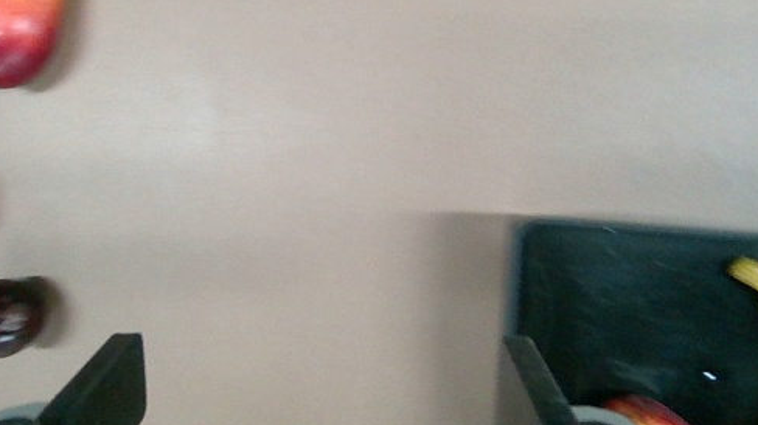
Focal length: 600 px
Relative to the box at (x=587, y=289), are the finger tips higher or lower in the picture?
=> lower
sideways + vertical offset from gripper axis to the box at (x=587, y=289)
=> right by 18.1 centimetres and down by 7.4 centimetres
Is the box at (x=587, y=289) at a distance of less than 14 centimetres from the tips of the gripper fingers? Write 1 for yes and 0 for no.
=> 0
